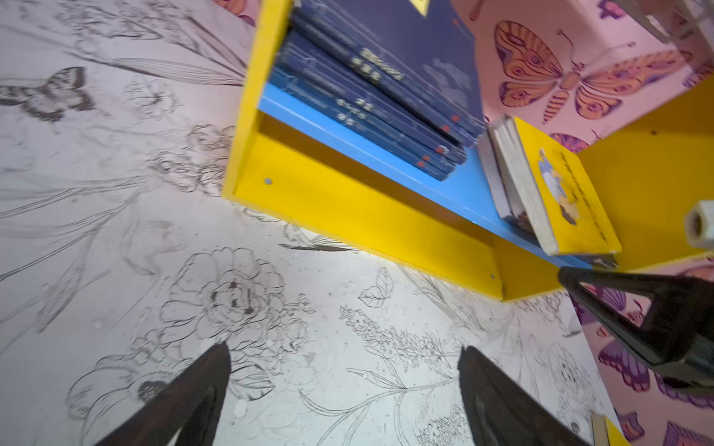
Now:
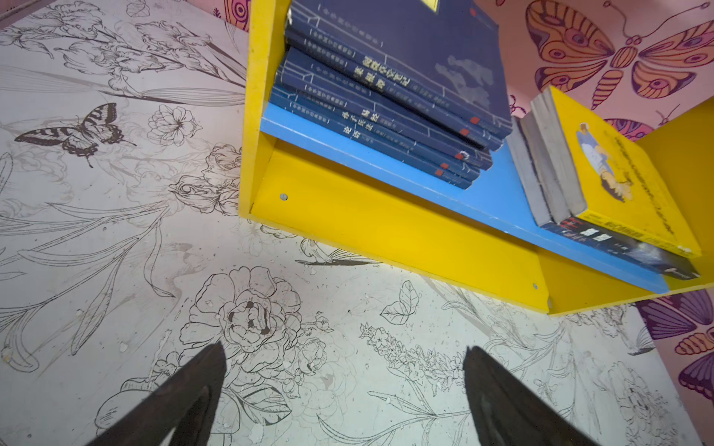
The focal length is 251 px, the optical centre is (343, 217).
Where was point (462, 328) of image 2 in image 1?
[430, 311]
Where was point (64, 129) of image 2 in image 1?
[23, 89]
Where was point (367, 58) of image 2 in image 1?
[366, 49]
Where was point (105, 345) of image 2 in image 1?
[77, 322]
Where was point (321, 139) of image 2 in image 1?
[317, 122]
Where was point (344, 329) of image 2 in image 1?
[325, 310]
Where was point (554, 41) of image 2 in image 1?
[516, 59]
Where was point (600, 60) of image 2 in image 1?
[551, 80]
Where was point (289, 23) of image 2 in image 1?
[296, 6]
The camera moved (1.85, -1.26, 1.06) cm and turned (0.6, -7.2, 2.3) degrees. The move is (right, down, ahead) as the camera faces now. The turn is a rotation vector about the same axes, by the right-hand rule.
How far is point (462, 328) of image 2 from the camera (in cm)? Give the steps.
Same point in image 1: (430, 311)
Lens distortion: small, but non-square pixels can throw off triangulation
Estimated depth ~ 33.6 cm
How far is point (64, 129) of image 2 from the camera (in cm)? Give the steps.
Same point in image 1: (23, 89)
Lens distortion: small
Without the rotation = (23, 89) rotated by (-0.6, 7.2, -2.3) degrees = (92, 120)
Shift in x = 92 - 64 = 28 px
Pixels from centre = 92 - 343 = -251 px
Depth = (focal length * move right - pixels from centre * move ahead) / shift = (251 * 1.85 - (-251) * 1.06) / 28 = (464.35 - (-266.06)) / 28 = 730.41 / 28 = 26.1 cm
